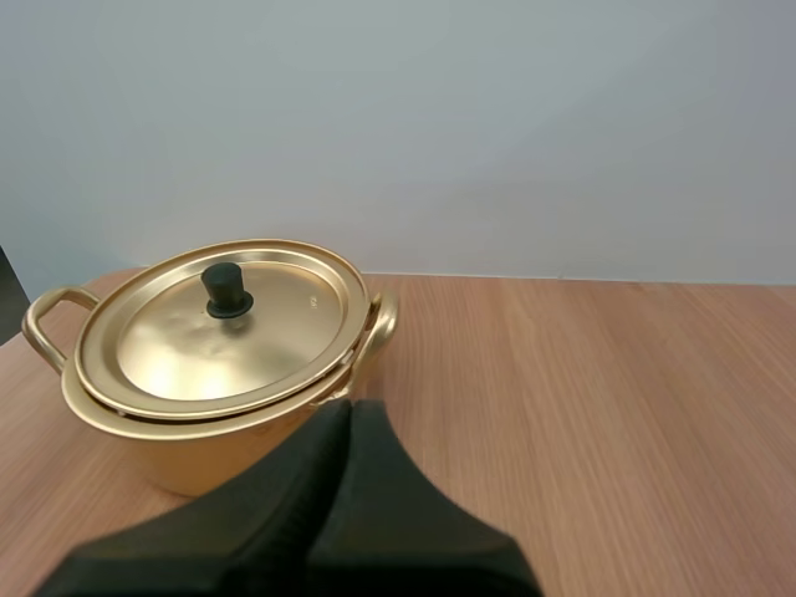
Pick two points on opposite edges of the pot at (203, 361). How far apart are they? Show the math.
Actual size ≈ 16.7 cm
Edge pixels: (84, 421), (335, 254)
Apparent size = √((335 - 84)² + (421 - 254)²) = 301 px
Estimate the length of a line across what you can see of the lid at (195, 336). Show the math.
Actual size ≈ 15.4 cm
Edge pixels: (76, 366), (368, 293)
Apparent size = √((368 - 76)² + (366 - 293)²) = 301 px
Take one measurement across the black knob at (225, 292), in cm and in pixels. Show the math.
Actual size ≈ 3.2 cm
Edge pixels: (216, 263), (234, 317)
Apparent size = √((234 - 216)² + (317 - 263)²) = 57 px
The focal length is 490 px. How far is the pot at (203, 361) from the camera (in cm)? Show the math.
Depth = focal length × actual size / apparent size = 490 × 16.7 / 301 = 27.2 cm
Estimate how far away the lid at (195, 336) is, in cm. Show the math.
Depth = focal length × actual size / apparent size = 490 × 15.4 / 301 = 25.1 cm
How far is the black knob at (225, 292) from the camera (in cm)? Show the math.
Depth = focal length × actual size / apparent size = 490 × 3.2 / 57 = 27.5 cm
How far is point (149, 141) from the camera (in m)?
0.437
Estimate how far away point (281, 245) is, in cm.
33.0
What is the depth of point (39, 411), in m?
0.327
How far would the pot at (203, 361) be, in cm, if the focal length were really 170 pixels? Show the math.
Depth = focal length × actual size / apparent size = 170 × 16.7 / 301 = 9.4 cm
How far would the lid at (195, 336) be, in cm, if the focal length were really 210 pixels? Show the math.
Depth = focal length × actual size / apparent size = 210 × 15.4 / 301 = 10.7 cm
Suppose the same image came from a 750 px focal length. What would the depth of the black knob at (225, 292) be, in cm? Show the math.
Depth = focal length × actual size / apparent size = 750 × 3.2 / 57 = 42.1 cm
